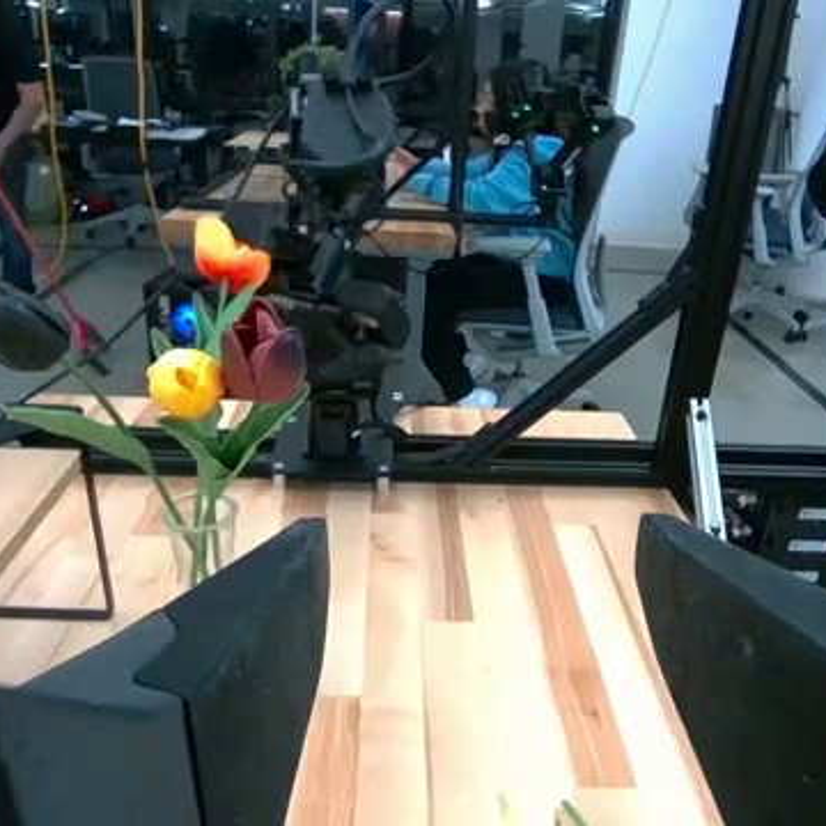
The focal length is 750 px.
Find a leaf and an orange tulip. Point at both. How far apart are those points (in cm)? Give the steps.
Leaf: at (63, 423), depth ≈ 36.5 cm
Orange tulip: at (230, 262), depth ≈ 46.4 cm
Offset across the image ≈ 11.5 cm
Depth offset = 46.4 - 36.5 = 9.9 cm
Straight-line distance = √(offset across the image² + depth offset²) = √(11.5² + 9.9²) = 15.2 cm
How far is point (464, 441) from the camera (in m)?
0.82
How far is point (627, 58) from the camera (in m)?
3.89
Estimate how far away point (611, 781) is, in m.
0.47
